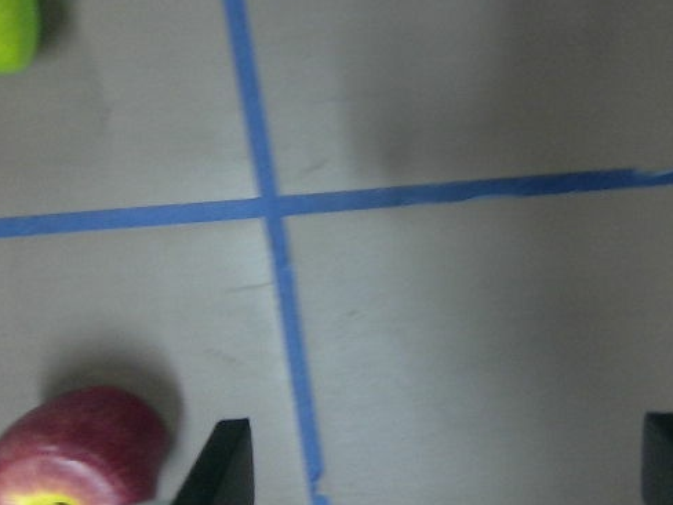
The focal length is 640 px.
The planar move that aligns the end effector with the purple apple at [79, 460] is 0.157 m to the left and 0.075 m down.
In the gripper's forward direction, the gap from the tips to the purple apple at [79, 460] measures 0.122 m.
